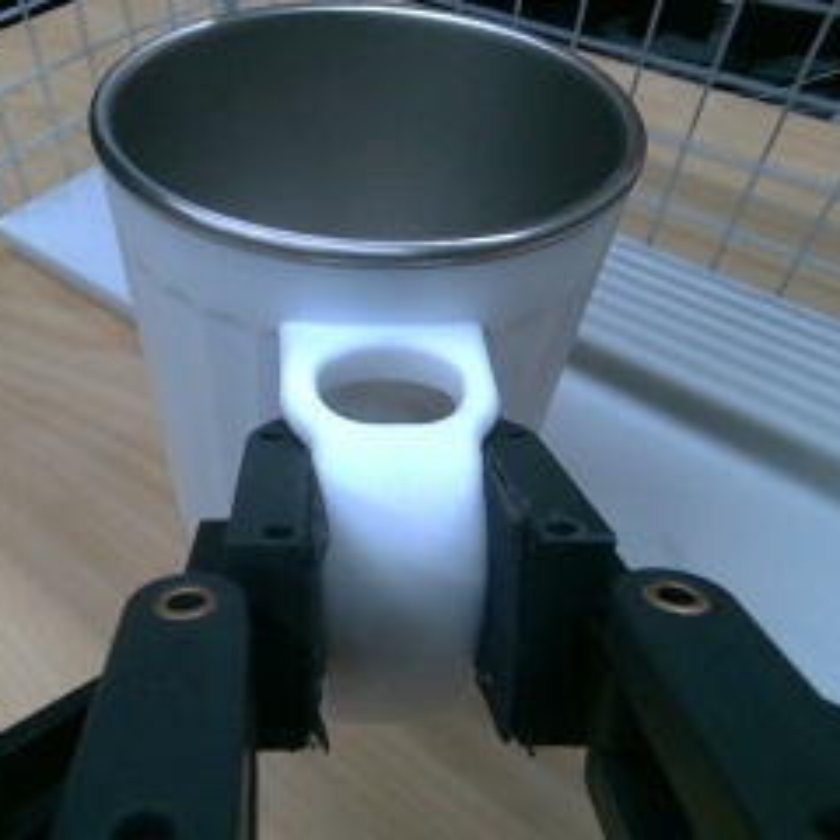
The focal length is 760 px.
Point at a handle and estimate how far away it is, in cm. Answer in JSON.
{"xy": [411, 586], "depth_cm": 8.2}
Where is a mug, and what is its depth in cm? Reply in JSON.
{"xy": [393, 306], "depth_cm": 9.8}
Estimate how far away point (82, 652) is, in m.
0.215
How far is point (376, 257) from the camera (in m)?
0.092
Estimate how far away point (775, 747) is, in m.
0.051
